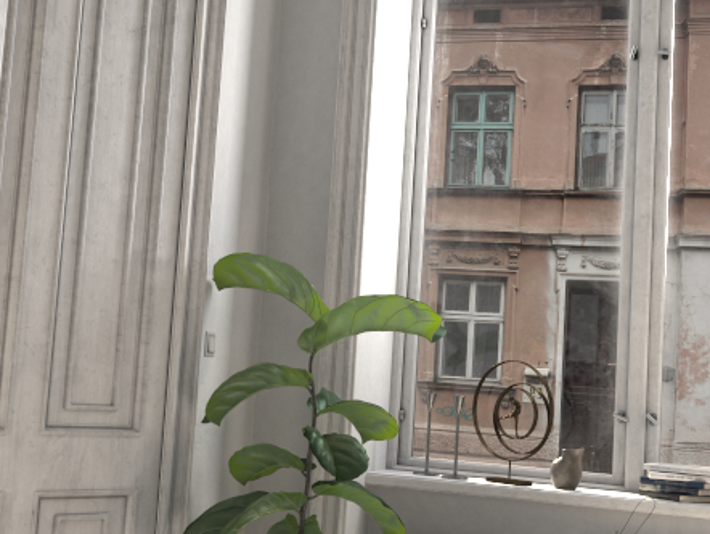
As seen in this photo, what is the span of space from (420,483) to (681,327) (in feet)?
3.51

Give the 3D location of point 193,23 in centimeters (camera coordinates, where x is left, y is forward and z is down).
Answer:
(51, 441, -76)

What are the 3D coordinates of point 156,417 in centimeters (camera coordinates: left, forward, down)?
(60, 430, 45)

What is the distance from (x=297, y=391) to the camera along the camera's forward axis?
496cm

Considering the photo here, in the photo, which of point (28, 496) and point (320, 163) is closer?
point (28, 496)

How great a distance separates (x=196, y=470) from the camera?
4.56 meters

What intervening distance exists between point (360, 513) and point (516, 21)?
1.91 meters

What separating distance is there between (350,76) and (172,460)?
1.51 meters

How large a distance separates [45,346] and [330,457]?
0.88 m

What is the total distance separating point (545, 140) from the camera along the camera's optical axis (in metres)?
5.30

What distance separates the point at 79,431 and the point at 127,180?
754 millimetres

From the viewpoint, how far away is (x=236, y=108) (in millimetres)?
4751

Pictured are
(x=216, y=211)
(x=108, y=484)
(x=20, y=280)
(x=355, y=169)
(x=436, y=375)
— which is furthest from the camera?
(x=436, y=375)

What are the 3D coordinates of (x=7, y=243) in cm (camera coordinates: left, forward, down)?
(96, 390, -6)

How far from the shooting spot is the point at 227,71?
4.66m

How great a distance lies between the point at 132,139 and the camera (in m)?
4.25

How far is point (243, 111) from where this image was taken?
15.8 ft

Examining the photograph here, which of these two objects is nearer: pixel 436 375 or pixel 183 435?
pixel 183 435

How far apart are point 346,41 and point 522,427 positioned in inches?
60.2

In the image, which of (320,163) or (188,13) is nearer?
(188,13)

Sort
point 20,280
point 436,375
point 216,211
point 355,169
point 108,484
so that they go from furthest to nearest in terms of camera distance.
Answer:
point 436,375 > point 355,169 > point 216,211 > point 108,484 > point 20,280

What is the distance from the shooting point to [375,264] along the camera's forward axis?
16.7 feet

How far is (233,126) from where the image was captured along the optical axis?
15.5 ft
